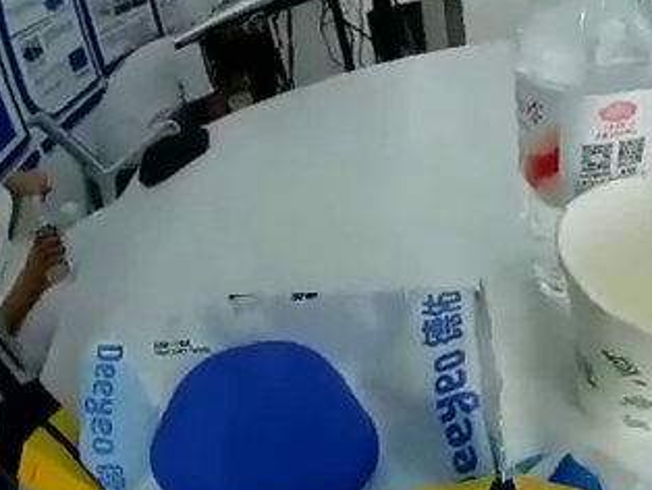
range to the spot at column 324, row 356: 206mm
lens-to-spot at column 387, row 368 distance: 188mm
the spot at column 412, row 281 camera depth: 240mm
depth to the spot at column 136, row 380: 237mm
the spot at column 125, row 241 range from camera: 422mm
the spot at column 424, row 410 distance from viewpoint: 167mm
